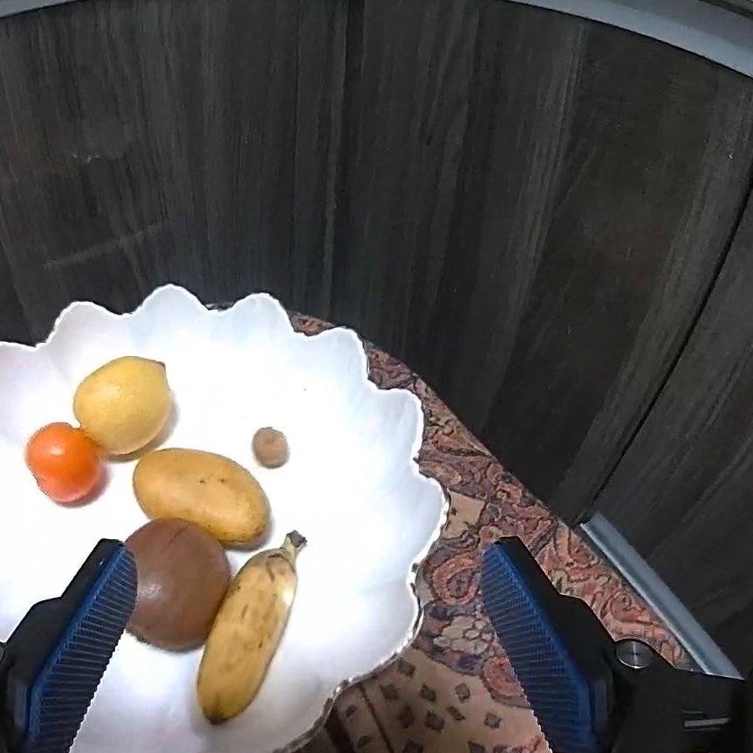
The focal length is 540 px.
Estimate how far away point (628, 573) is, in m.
0.330
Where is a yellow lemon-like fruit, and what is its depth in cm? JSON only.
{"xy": [124, 402], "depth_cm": 29.1}
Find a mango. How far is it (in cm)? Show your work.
Pixel: (201, 494)
Edge pixels: (135, 467), (271, 520)
Size in the image = √((271 - 135)² + (520 - 467)²) = 146 px
Physical size ≈ 7.6 cm
Distance from the camera = focal length · physical size / size in the image = 540 · 7.6 / 146 = 28.1 cm
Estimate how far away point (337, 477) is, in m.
0.293
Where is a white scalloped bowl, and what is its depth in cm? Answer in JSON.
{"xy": [369, 494], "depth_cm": 27.3}
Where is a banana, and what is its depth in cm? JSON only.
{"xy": [249, 626], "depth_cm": 21.6}
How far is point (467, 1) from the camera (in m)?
0.283
